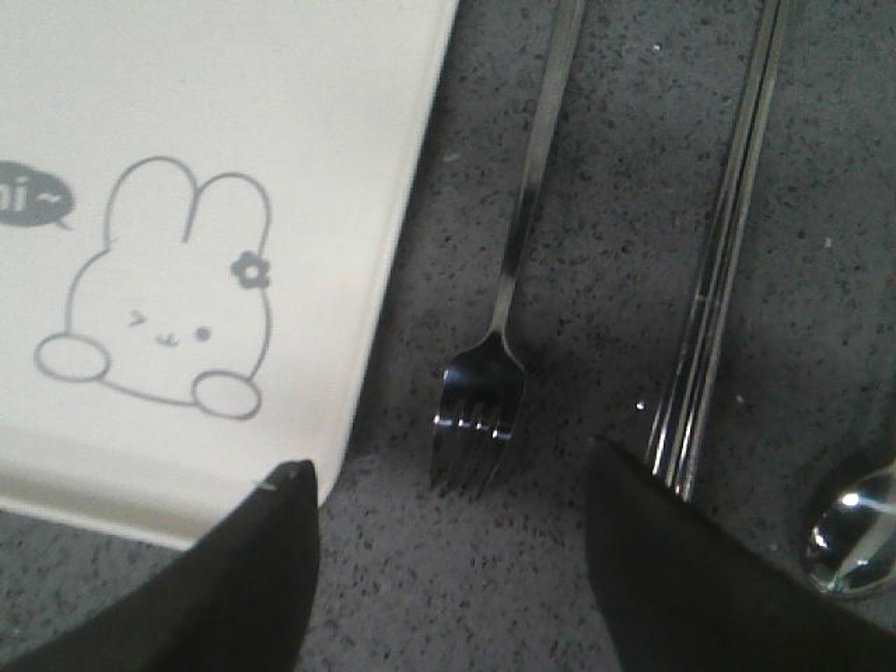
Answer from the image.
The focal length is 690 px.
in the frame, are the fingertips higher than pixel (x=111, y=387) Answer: no
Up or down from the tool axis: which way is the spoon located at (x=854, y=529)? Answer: down
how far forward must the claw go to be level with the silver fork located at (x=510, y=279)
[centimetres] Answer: ~10.8 centimetres
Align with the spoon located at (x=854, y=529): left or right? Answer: right
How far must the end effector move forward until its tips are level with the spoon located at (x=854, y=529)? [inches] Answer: ~3.4 inches
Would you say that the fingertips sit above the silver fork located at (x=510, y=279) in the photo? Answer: no
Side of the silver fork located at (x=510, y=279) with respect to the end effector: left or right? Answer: right
